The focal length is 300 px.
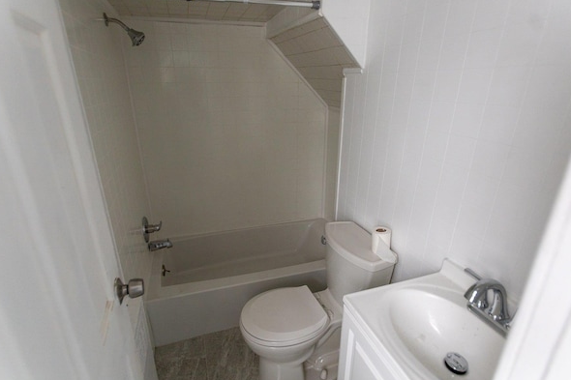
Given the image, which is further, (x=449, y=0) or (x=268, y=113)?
(x=268, y=113)

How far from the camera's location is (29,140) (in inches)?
17.4

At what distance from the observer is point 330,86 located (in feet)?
7.09

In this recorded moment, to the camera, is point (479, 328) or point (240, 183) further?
point (240, 183)

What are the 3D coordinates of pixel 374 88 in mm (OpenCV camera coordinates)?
(418, -479, 1410)

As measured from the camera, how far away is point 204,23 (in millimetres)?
2160

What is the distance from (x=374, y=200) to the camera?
1.51 metres

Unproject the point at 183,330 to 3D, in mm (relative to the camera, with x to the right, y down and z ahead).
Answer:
(-643, 884, 1884)

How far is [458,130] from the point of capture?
39.6 inches

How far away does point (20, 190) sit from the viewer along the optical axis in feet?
1.33

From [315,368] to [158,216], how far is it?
5.44ft

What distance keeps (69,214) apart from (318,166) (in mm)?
2367

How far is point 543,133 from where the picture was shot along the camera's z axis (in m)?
0.78

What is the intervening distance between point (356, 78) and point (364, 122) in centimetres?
23

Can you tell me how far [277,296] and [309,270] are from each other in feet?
1.63

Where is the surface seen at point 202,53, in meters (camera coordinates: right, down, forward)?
(-0.62, -1.02, 2.23)

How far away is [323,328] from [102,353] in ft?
3.44

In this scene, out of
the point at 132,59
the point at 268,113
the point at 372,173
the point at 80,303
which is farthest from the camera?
the point at 268,113

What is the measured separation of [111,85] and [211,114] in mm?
836

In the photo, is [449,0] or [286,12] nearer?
[449,0]

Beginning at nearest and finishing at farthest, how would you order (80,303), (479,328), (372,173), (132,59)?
(80,303) → (479,328) → (372,173) → (132,59)

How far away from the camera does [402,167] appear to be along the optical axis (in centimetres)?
128

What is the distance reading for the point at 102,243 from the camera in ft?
2.34
